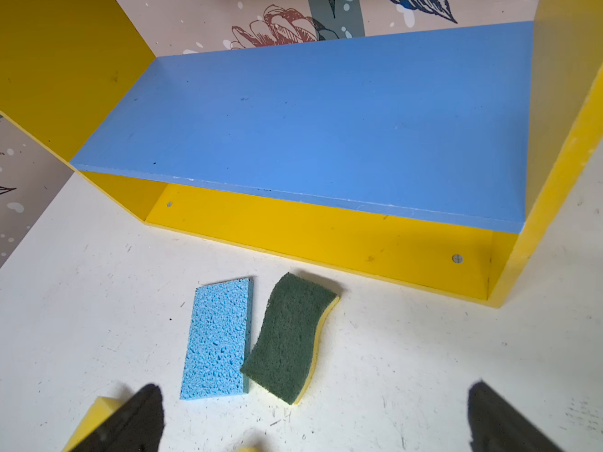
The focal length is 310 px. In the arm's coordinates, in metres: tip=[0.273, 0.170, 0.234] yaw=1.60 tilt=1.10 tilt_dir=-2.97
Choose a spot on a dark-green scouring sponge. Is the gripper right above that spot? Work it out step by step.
Dark-green scouring sponge: at (282, 360)
Where the gripper would land: (383, 436)
Error right in the image ≈ -0.091 m
Error up in the image ≈ 0.059 m
Image right, in the arm's axes = (cos(yaw), sin(yaw)) = (cos(1.60), sin(1.60)) = (-0.029, 1.000)
Image up, in the arm's axes = (-sin(yaw), cos(yaw)) = (-1.000, -0.029)
Move = error right × image right + error up × image up = -0.091 × (-0.029, 1.000) + 0.059 × (-1.000, -0.029) = (-0.056, -0.093) m
Target = tip + move = (0.273, 0.170) + (-0.056, -0.093) = (0.217, 0.077) m
Length of the move = √((-0.056)² + (-0.093)²) = 0.109 m
Lined up (within 0.02 m)? 0.109 ≥ 0.02, so no
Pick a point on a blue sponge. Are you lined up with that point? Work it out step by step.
Blue sponge: at (218, 347)
Where the gripper would land: (383, 436)
Error right in the image ≈ -0.173 m
Error up in the image ≈ 0.078 m
Image right, in the arm's axes = (cos(yaw), sin(yaw)) = (cos(1.60), sin(1.60)) = (-0.029, 1.000)
Image up, in the arm's axes = (-sin(yaw), cos(yaw)) = (-1.000, -0.029)
Move = error right × image right + error up × image up = -0.173 × (-0.029, 1.000) + 0.078 × (-1.000, -0.029) = (-0.073, -0.175) m
Target = tip + move = (0.273, 0.170) + (-0.073, -0.175) = (0.200, -0.005) m
Length of the move = √((-0.073)² + (-0.175)²) = 0.190 m
Lined up (within 0.02 m)? 0.190 ≥ 0.02, so no
